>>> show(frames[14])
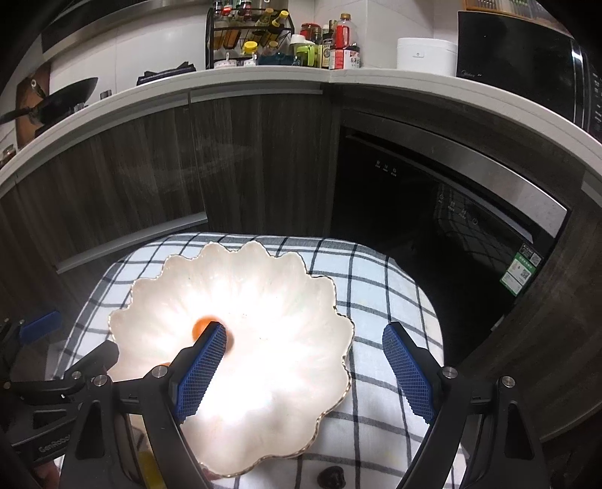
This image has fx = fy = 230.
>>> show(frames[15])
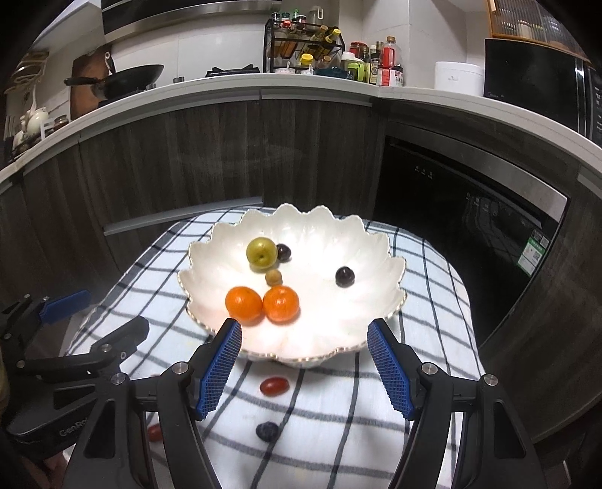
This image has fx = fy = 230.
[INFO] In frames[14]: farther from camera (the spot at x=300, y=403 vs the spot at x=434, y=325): the spot at x=434, y=325
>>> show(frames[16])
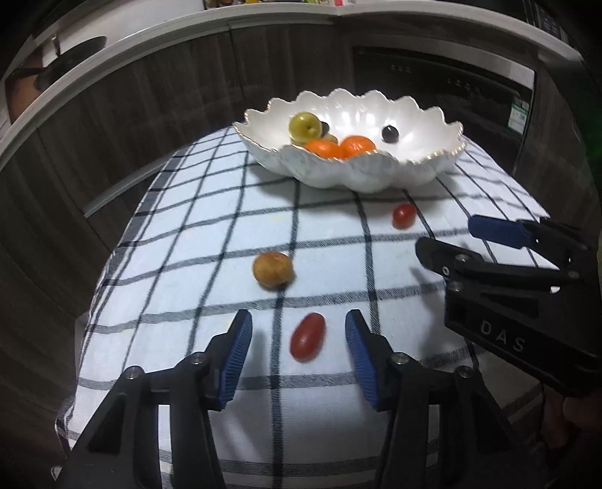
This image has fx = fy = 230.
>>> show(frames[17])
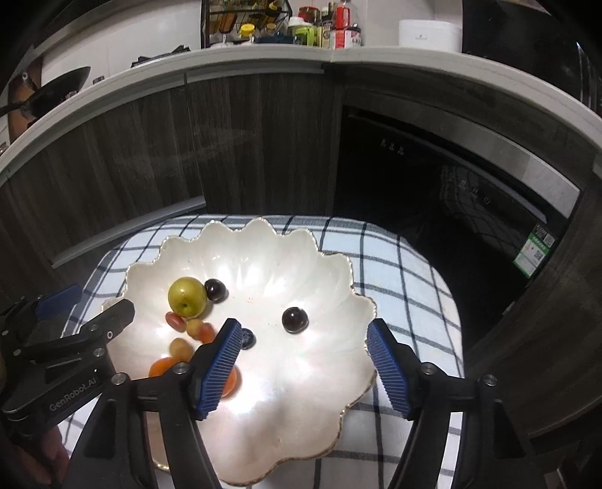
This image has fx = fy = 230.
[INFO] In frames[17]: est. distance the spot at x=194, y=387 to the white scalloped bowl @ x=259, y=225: 24.1 centimeters
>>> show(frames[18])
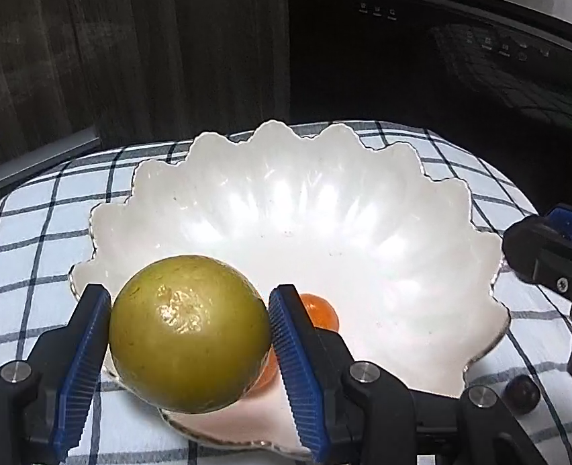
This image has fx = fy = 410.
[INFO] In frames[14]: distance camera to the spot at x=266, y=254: 31.4 centimeters
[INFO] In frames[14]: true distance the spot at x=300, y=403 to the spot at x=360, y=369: 8.5 centimeters
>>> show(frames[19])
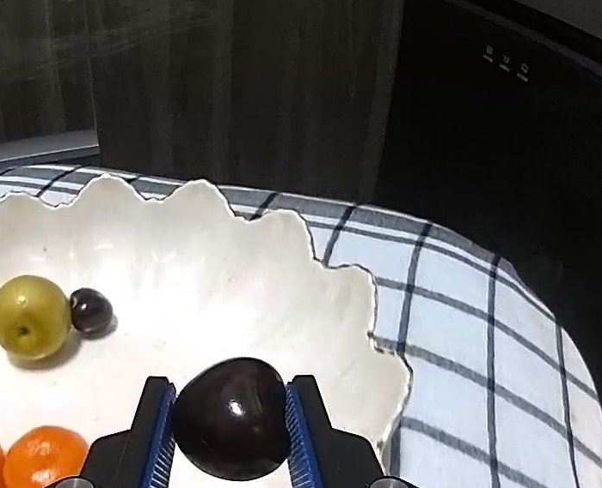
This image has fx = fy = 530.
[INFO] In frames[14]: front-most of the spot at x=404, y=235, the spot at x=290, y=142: the spot at x=404, y=235
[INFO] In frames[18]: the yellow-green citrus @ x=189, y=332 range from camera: 9.8 centimeters
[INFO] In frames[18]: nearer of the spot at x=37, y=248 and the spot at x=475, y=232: the spot at x=475, y=232
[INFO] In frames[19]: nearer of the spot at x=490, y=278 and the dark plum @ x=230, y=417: the dark plum @ x=230, y=417
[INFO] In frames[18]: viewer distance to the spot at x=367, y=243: 34.7 centimeters
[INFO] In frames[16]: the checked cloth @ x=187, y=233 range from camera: 21.7 centimeters
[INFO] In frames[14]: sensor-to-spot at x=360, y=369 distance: 24.9 centimeters
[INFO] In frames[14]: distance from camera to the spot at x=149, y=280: 26.6 centimeters
